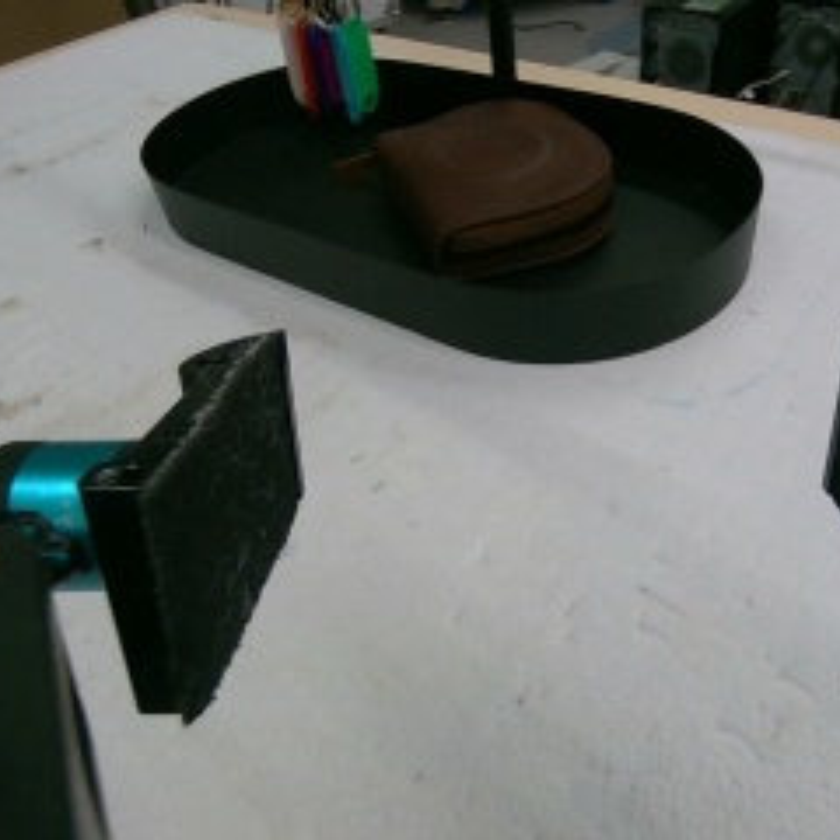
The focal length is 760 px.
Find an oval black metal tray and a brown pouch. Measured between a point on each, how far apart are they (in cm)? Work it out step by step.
Oval black metal tray: pixel (239, 152), depth ≈ 41.0 cm
Brown pouch: pixel (495, 169), depth ≈ 30.6 cm
Difference in the image plane ≈ 14.6 cm
Depth difference = 41.0 − 30.6 = 10.4 cm
Distance = √(difference in the image plane² + depth difference²) = √(14.6² + 10.4²) = 17.9 cm
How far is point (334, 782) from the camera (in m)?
0.168
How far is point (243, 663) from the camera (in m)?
0.191
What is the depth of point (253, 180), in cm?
38.4
